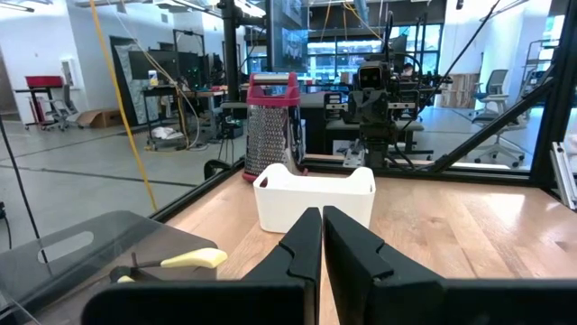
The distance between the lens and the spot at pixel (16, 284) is 11.6 in.
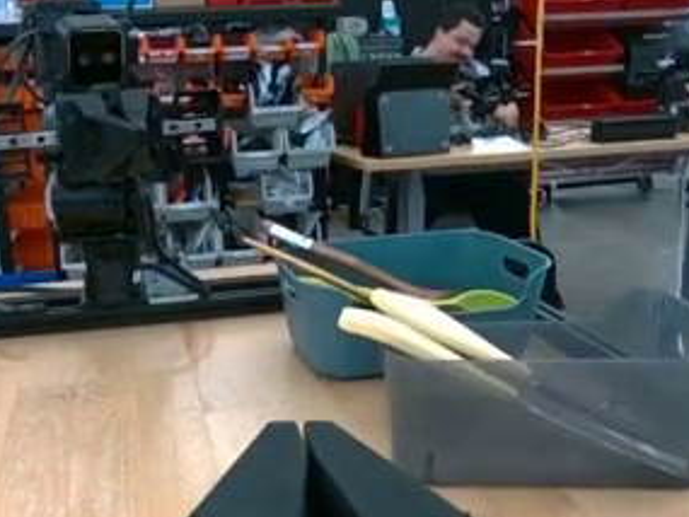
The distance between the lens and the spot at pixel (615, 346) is 22.5 in.
